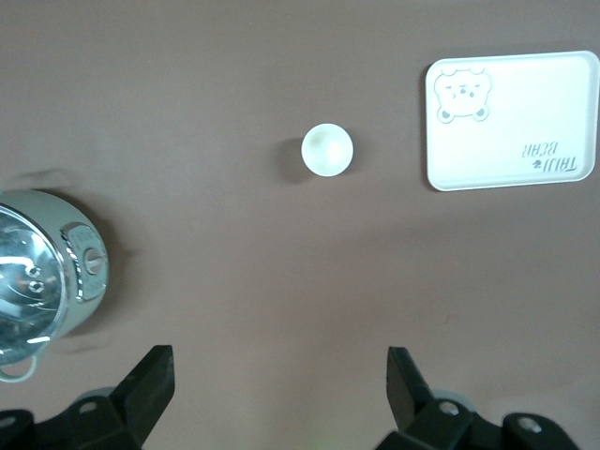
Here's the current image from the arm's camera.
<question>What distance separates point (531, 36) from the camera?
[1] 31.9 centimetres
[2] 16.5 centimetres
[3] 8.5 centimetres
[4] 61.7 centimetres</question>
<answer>4</answer>
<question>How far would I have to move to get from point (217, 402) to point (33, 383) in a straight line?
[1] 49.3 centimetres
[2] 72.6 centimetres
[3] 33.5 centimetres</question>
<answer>3</answer>
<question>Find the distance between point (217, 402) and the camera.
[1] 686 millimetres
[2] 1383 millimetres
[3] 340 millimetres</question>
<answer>1</answer>
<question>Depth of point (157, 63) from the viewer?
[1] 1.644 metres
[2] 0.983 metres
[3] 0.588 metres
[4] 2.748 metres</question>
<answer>3</answer>
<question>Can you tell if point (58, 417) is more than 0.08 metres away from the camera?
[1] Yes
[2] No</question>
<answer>1</answer>
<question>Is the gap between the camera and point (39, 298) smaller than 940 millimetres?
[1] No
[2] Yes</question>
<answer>2</answer>
